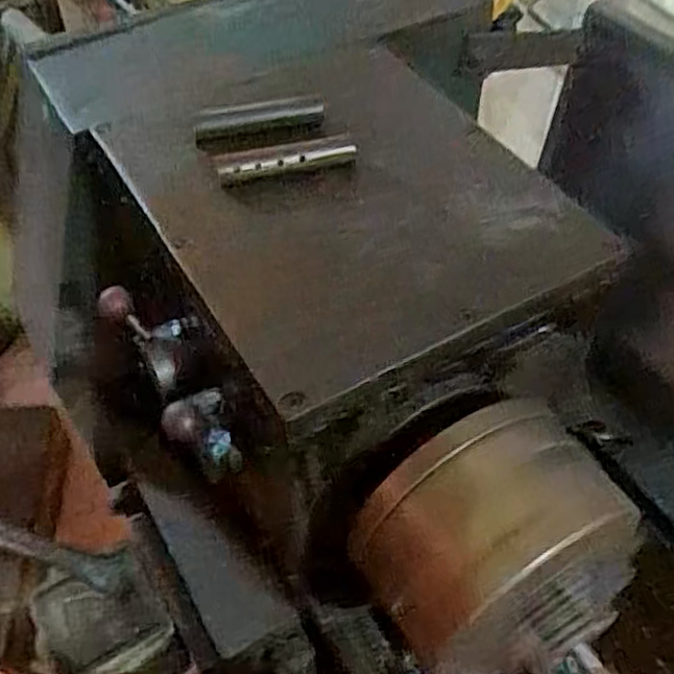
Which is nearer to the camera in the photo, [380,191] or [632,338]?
[380,191]

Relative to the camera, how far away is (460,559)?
1.009 ft

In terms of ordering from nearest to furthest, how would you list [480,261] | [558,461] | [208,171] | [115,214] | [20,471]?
1. [558,461]
2. [480,261]
3. [208,171]
4. [115,214]
5. [20,471]

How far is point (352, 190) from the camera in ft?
1.296

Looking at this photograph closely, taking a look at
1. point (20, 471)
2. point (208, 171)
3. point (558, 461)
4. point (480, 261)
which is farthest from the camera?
point (20, 471)

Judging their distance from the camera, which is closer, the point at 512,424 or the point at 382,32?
the point at 512,424

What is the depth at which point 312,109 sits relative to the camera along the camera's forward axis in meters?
0.426

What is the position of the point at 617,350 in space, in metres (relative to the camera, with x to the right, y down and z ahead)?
(0.269, 0.012, 0.697)

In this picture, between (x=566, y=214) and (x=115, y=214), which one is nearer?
(x=566, y=214)

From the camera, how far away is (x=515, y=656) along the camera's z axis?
321 millimetres

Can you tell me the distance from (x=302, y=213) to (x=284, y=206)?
0.012 metres

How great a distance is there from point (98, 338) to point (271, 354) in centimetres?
25.0

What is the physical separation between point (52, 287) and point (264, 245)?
1.037 feet

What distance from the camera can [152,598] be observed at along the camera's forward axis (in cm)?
54.2

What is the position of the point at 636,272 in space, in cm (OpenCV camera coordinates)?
(28.3, -6.1, 68.5)

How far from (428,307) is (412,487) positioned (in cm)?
8.4

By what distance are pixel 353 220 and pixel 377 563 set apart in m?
0.172

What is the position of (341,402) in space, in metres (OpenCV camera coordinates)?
(0.002, 0.028, 0.317)

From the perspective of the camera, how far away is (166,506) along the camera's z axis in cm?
53.2

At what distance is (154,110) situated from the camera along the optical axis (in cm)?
44.7

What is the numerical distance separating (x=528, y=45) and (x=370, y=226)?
0.295m

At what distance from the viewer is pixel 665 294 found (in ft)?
2.182

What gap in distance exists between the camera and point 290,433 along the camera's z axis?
12.46 inches
